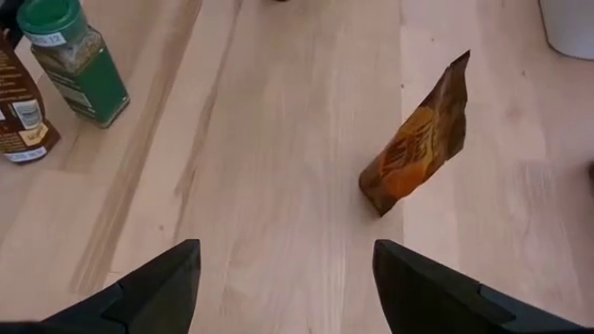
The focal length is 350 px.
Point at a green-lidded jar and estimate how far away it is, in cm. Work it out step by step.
Pixel: (71, 53)
Endpoints: (49, 76), (102, 39)
Span in pixels = √((102 − 49)² + (76 − 39)²) = 65 px
Actual span ≈ 5.2 cm
Distance = focal length × actual span ÷ span in pixels = 350 × 5.2 ÷ 65 = 28.0 cm
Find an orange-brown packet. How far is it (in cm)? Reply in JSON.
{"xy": [427, 142], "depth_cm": 23.1}
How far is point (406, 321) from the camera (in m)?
0.09
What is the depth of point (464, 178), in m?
0.31
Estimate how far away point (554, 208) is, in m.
0.30
